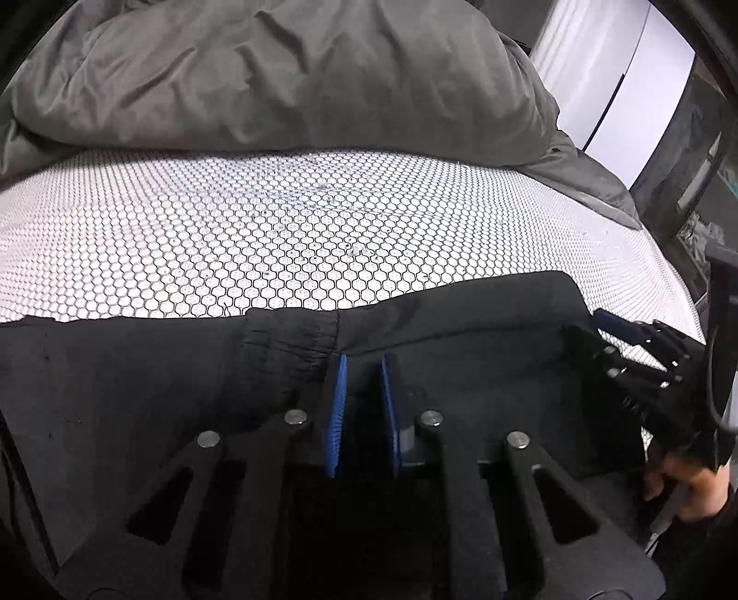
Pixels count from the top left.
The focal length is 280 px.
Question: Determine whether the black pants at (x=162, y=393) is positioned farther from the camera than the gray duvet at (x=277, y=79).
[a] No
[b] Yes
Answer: [a] No

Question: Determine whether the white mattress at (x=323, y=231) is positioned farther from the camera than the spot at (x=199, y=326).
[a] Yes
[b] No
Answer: [a] Yes

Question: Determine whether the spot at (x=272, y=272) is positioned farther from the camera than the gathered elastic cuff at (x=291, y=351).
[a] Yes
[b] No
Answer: [a] Yes

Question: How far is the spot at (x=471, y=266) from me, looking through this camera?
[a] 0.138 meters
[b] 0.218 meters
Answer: [b] 0.218 meters

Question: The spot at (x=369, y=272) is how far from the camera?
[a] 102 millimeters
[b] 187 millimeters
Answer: [b] 187 millimeters

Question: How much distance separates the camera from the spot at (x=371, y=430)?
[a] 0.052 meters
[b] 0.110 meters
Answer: [b] 0.110 meters

